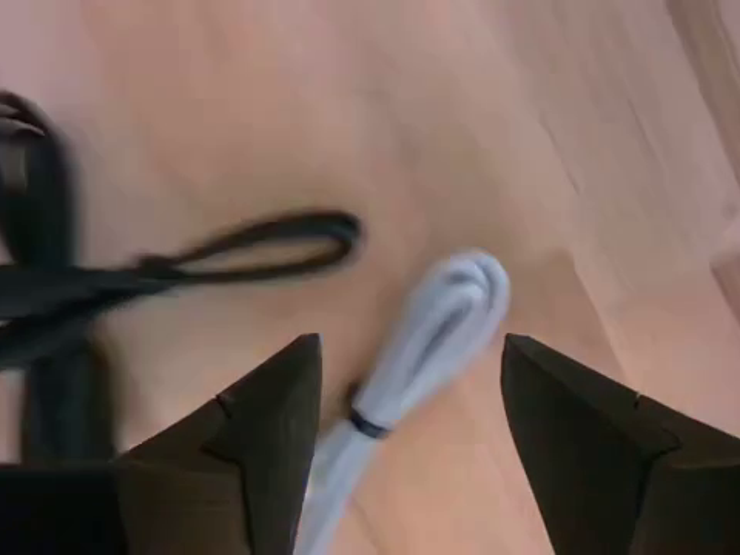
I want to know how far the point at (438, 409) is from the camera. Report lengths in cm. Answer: 14.6 cm.
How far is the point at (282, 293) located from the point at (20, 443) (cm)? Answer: 8.7 cm.
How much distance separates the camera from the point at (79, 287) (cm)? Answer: 12.5 cm.
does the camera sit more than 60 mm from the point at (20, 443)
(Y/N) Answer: Y.
